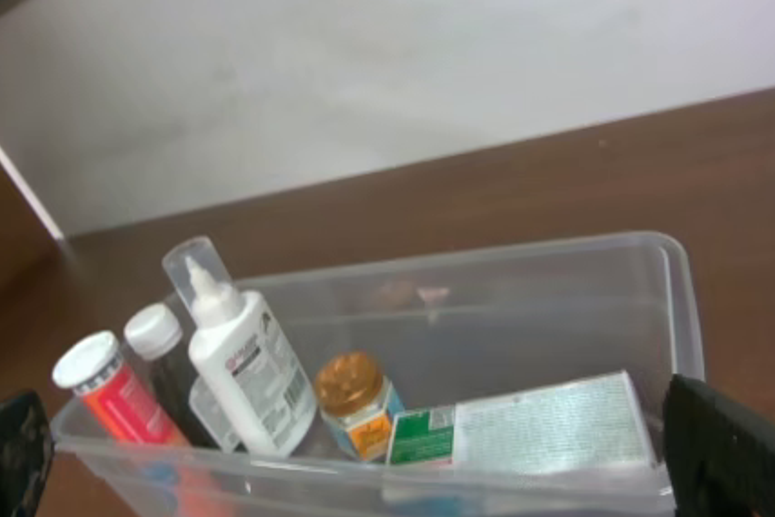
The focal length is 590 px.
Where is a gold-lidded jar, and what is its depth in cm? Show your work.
Pixel: (360, 403)
Edge pixels: (327, 422), (392, 390)
Apparent size = √((392 - 327)² + (422 - 390)²) = 72 px
Actual size ≈ 4.0 cm
Depth = focal length × actual size / apparent size = 590 × 4.0 / 72 = 32.8 cm
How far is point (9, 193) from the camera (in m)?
1.035
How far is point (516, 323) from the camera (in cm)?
31.1
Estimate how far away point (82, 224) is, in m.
1.037
